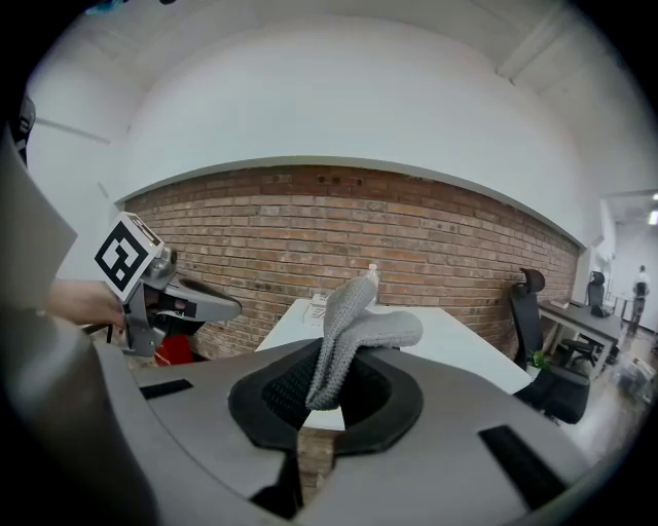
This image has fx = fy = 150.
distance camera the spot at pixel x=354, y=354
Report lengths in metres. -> About 0.076 metres.
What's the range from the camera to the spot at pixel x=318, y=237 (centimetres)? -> About 77.3 centimetres.
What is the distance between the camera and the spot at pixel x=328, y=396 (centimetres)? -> About 7.3 centimetres.
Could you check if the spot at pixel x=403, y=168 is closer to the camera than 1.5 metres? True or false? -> True.
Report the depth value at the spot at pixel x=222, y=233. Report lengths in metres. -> About 0.810 metres.
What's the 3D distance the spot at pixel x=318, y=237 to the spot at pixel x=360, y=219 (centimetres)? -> About 23.0 centimetres.
